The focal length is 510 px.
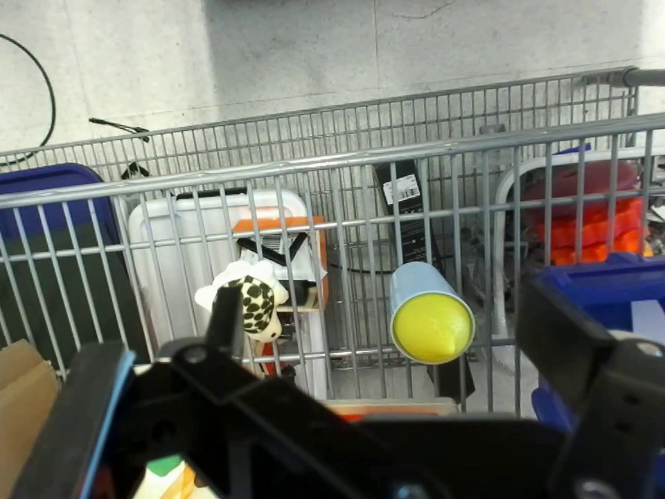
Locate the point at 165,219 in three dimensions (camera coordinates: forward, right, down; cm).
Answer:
(77.7, -26.2, -4.7)

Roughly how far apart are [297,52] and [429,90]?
265 mm

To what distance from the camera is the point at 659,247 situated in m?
0.83

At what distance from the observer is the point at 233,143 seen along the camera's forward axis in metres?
1.02

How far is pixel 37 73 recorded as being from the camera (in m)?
1.01

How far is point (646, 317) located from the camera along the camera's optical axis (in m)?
0.36

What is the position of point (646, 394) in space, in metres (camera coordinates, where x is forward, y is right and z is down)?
(0.098, 0.057, 0.026)

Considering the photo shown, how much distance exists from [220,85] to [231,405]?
100.2 centimetres

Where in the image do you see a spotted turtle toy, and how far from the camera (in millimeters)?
[257, 305], 339 millimeters

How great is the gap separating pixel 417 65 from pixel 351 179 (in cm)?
24.9

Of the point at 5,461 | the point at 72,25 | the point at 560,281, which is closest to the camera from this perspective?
the point at 560,281

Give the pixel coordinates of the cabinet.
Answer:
(389,407)

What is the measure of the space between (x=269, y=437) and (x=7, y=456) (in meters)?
0.39

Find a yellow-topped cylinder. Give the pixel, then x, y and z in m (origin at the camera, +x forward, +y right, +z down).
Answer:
[434, 325], at (0.296, 0.058, 0.043)

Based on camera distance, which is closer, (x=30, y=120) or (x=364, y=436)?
(x=364, y=436)

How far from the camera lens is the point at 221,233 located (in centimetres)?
74.7

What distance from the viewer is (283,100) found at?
3.311 ft

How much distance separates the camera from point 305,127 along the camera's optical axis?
100.3cm

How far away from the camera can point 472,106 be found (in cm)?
93.8

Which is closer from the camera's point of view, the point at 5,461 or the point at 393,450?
the point at 393,450
